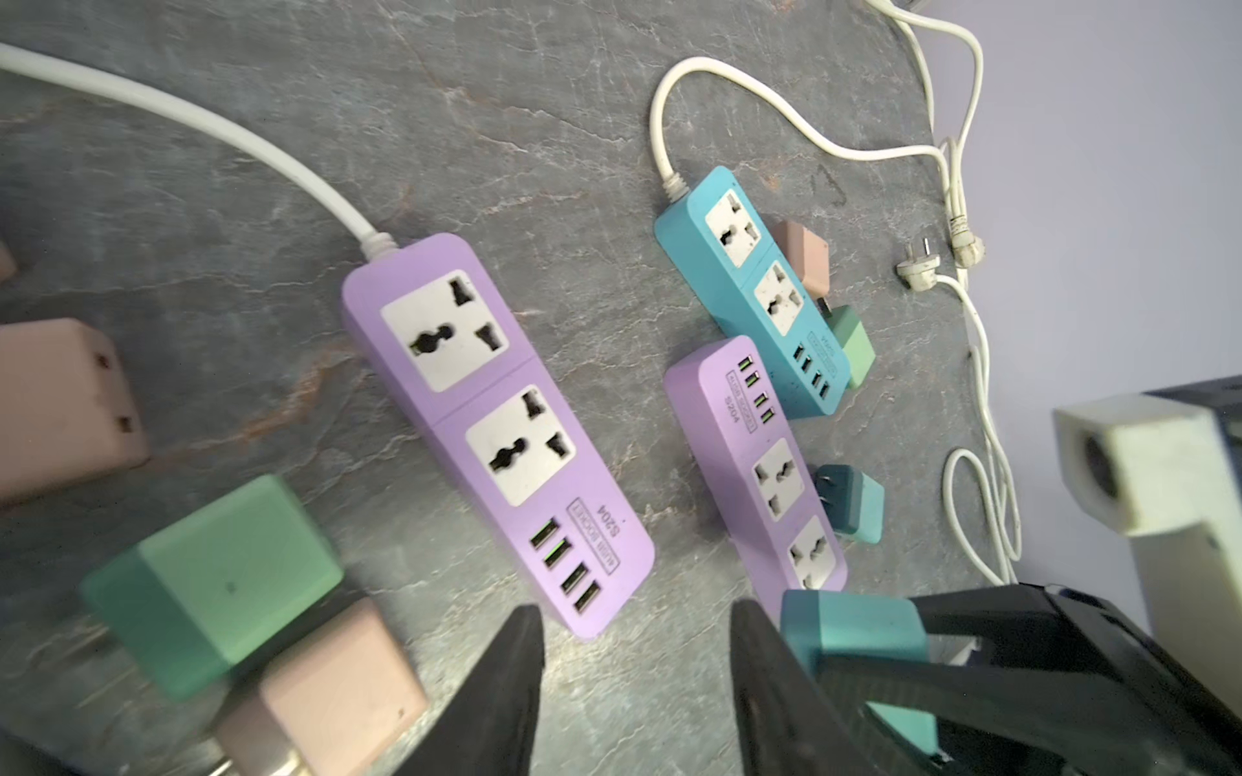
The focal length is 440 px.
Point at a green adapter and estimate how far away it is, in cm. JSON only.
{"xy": [854, 346], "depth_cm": 31.3}
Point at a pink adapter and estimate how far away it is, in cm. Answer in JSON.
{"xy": [799, 259], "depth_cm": 29.0}
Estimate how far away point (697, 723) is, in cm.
23.3
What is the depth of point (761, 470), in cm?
24.1
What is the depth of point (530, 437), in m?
0.17
